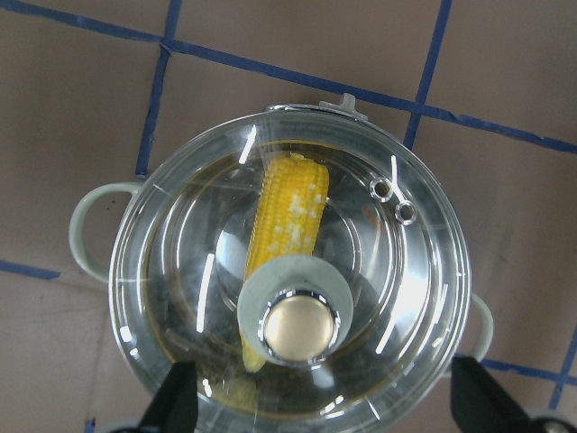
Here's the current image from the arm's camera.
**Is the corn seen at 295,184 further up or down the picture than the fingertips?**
up

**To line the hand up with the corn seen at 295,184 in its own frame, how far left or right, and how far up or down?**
left: 9 mm, up: 64 mm

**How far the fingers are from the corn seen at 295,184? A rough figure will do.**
170 mm

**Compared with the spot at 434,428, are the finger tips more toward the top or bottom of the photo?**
top

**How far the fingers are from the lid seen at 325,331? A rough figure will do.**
63 mm

